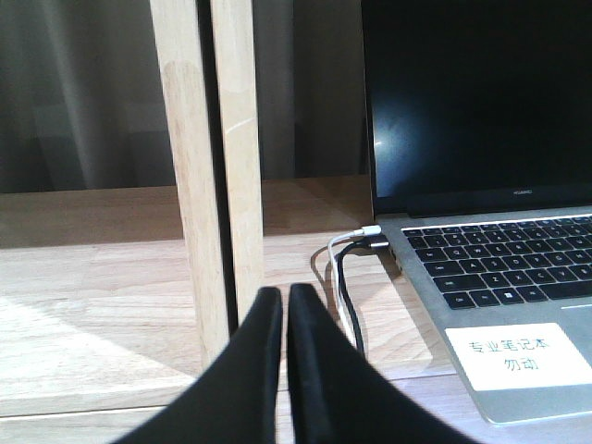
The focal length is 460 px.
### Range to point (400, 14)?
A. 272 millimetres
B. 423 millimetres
B

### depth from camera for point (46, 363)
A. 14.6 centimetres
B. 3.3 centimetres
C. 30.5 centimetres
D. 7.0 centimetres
C

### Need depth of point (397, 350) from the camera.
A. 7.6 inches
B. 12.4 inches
B

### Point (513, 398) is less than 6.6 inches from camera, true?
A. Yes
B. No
B

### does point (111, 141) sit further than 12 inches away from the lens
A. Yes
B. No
A

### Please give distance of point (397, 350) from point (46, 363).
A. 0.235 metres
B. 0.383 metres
A

